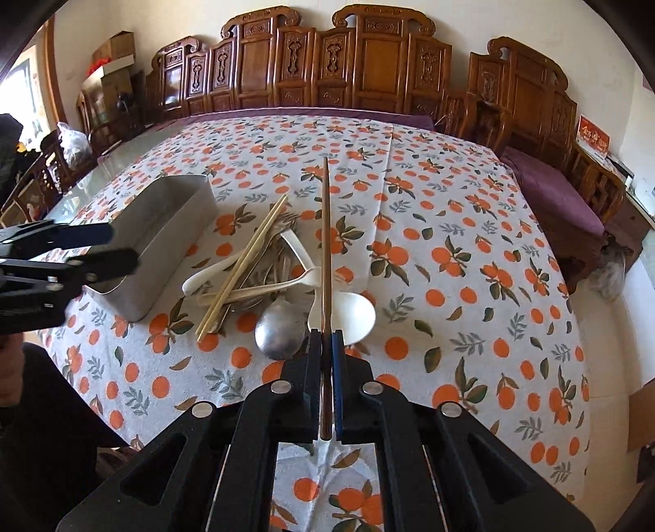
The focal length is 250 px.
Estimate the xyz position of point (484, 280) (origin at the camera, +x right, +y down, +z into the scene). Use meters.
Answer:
(0.181, 0.005, 0.249)

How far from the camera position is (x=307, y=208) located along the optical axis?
0.326 meters

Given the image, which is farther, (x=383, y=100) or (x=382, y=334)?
(x=383, y=100)

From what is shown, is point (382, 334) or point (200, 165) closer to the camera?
point (382, 334)

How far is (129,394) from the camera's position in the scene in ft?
0.541

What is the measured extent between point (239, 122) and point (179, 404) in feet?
2.452

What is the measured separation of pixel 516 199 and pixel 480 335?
34.3 cm

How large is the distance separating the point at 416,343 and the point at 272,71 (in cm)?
150.6

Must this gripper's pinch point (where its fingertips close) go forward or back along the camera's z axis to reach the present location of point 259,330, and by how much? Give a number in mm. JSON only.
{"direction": "forward", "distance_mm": 73}

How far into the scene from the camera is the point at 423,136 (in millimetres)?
540

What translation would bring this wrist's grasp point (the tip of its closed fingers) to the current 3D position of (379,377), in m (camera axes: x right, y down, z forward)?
(0.042, 0.045, 0.059)

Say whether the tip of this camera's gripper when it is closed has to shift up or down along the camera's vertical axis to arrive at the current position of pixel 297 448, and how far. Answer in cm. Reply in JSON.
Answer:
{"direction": "down", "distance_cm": 9.0}

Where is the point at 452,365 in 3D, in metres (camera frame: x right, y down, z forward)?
(0.111, 0.078, 0.191)

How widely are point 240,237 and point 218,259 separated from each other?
0.136ft

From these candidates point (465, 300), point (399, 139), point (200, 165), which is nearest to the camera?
point (465, 300)

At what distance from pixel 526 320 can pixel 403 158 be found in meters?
0.366

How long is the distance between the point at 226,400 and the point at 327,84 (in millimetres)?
1397

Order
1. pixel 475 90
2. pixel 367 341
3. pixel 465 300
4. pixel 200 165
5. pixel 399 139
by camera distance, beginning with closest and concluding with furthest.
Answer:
pixel 367 341 < pixel 465 300 < pixel 200 165 < pixel 399 139 < pixel 475 90

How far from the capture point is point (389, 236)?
0.957ft

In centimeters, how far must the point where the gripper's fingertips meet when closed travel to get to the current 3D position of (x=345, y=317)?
8.5

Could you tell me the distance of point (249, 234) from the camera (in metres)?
0.296

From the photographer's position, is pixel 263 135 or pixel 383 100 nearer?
pixel 263 135

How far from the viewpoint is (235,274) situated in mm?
236

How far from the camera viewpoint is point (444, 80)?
2.813 feet

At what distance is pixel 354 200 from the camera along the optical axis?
337 mm

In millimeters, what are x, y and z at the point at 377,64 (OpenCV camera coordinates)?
(256, -1056, 904)

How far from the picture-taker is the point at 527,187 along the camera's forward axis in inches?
23.81
